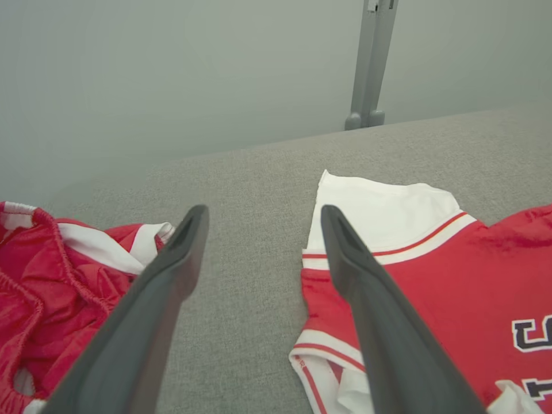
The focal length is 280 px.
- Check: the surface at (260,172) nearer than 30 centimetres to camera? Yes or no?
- no
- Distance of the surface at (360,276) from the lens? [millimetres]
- 78 millimetres
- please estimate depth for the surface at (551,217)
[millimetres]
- 267 millimetres
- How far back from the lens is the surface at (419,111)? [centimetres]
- 76.9 centimetres
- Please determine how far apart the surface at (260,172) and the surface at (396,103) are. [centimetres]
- 54.8 centimetres
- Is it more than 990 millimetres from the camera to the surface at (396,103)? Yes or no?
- no
